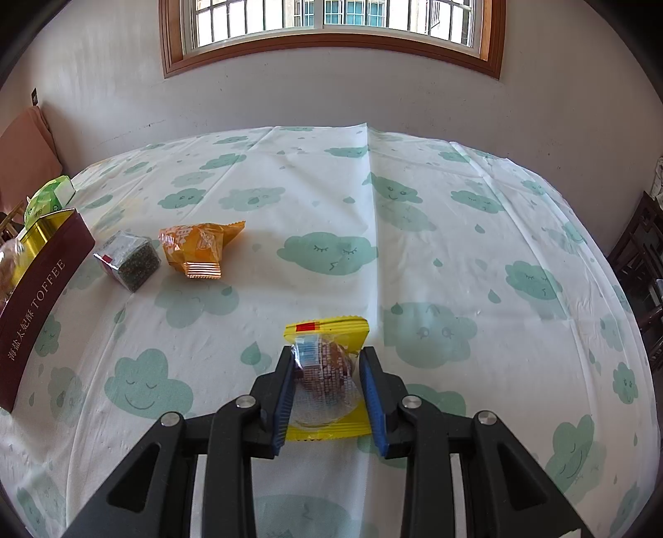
(1) What's the depth to the surface at (348, 274)? Report lengths in millimeters.
Solution: 169
(2) whether the surface at (190, 145) is farther from the viewer than the surface at (220, 157)
Write 1 for yes and 0 for no.
Solution: 1
(3) I want to know how far the surface at (158, 402) is from the camera. Report lengths in millimeters.
Solution: 108
(4) How far into the scene is the surface at (307, 75), counting from the camera? Report lengths in millimeters.
Solution: 782
(5) Quick one: depth of the surface at (223, 207)? Report lengths in millimeters.
Solution: 227
